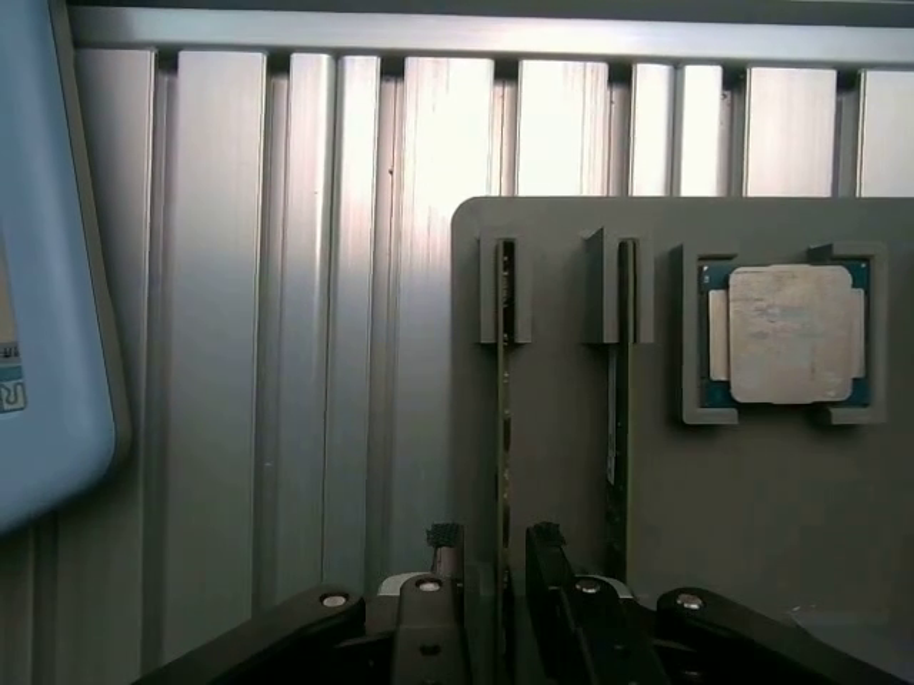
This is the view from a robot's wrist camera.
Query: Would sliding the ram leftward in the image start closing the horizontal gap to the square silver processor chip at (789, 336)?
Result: no
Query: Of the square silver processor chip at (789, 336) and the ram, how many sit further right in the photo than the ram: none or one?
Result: one
